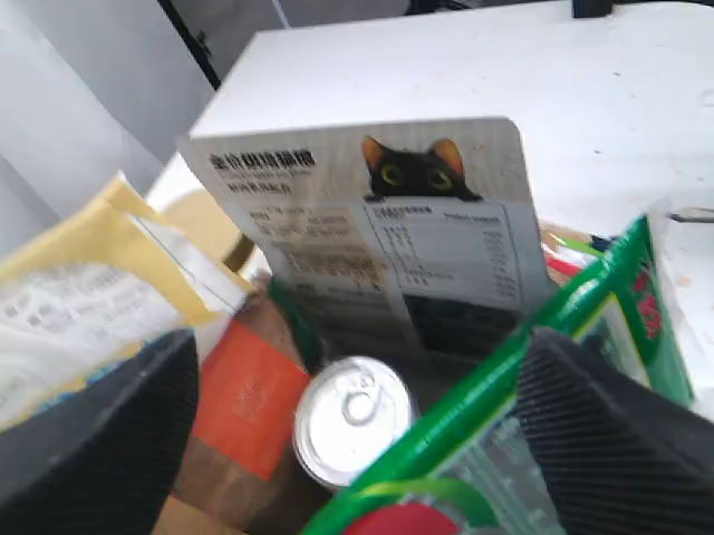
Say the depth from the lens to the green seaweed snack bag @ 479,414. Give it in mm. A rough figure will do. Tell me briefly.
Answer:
Looks like 266 mm.
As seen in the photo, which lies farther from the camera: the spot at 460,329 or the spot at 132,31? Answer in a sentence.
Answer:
The spot at 132,31 is the farther one.
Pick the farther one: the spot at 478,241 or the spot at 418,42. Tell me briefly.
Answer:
the spot at 418,42
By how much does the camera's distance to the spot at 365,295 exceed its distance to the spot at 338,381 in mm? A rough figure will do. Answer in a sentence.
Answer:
It's 50 mm farther away.
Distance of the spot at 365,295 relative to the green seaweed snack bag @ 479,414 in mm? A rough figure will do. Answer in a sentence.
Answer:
It comes to 131 mm.
